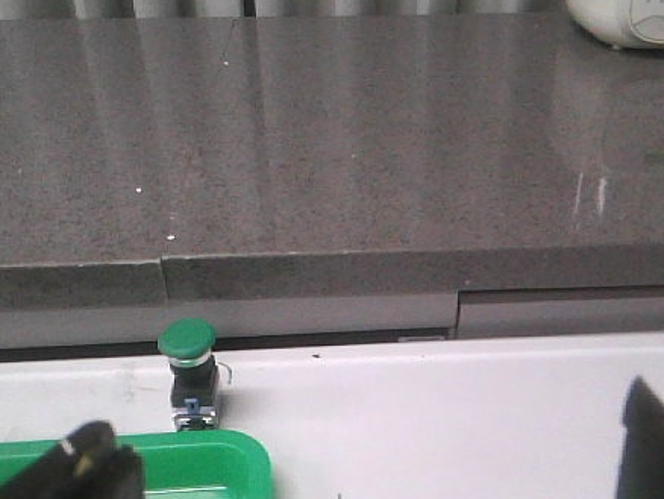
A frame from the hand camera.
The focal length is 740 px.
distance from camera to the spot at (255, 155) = 0.703 metres.
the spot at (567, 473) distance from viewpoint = 0.493 metres.
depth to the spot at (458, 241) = 0.569 metres.
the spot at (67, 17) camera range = 1.124 metres.
